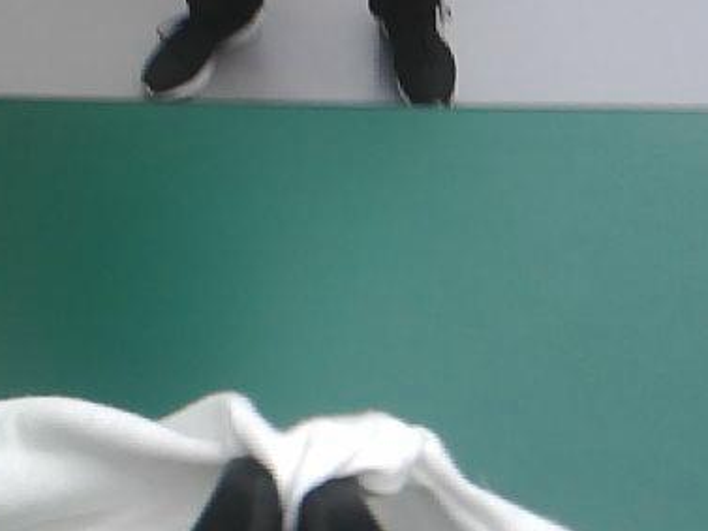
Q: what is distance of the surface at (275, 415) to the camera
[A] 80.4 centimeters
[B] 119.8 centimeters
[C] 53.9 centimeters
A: [C] 53.9 centimeters
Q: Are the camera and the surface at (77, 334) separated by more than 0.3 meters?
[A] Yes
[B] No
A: [A] Yes
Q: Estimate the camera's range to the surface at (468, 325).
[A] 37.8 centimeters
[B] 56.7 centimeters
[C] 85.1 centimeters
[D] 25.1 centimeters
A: [B] 56.7 centimeters
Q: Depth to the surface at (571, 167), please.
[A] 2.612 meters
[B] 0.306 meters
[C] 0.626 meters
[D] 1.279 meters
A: [C] 0.626 meters
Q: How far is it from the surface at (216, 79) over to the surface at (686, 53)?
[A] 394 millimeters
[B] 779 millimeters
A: [B] 779 millimeters
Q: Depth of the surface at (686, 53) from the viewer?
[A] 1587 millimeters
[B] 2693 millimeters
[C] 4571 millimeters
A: [A] 1587 millimeters
